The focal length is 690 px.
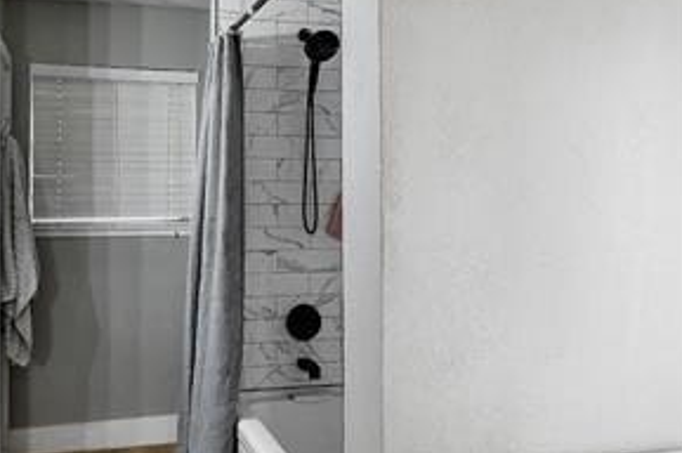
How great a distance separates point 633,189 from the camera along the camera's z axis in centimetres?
153

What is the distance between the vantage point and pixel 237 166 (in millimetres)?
2740

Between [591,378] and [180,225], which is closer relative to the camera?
[591,378]

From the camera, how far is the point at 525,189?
143 centimetres

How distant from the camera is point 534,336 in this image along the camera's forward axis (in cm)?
144

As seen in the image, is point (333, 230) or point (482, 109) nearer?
point (482, 109)

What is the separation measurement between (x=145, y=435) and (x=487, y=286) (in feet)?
10.2

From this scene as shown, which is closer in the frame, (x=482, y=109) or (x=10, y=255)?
(x=482, y=109)

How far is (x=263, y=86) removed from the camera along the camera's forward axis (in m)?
3.08

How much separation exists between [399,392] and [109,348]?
9.51 feet

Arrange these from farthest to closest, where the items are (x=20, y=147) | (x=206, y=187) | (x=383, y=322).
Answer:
(x=20, y=147), (x=206, y=187), (x=383, y=322)

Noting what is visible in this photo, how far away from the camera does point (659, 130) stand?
1.56 meters

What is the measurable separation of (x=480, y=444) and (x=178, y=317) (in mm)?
2831

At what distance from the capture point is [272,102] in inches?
122

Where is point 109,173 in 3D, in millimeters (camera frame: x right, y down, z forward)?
(-1350, -309, 3812)

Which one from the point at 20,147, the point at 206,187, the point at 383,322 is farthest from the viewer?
the point at 20,147

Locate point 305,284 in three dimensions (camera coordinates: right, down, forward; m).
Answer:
(-0.18, 0.26, 3.13)

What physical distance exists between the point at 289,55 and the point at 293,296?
1.10 m

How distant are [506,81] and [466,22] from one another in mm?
142

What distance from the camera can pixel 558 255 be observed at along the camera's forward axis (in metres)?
1.46

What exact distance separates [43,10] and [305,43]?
1675mm

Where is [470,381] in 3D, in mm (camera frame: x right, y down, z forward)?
(240, 298, 1391)

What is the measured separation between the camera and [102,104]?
3.78m
